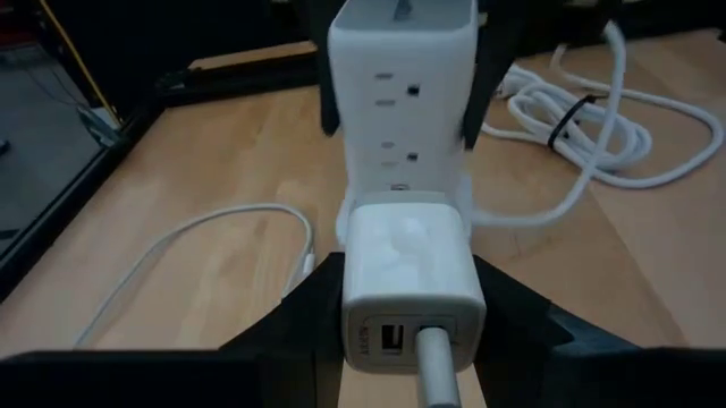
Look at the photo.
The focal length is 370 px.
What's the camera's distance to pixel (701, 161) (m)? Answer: about 0.279 m
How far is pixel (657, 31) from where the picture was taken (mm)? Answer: about 448 mm
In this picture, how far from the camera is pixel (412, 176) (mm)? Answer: about 188 mm
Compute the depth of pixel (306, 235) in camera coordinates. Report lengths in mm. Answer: about 296 mm
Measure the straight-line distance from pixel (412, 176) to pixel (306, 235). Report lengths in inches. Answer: about 5.3 in
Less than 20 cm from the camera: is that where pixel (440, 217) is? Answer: yes
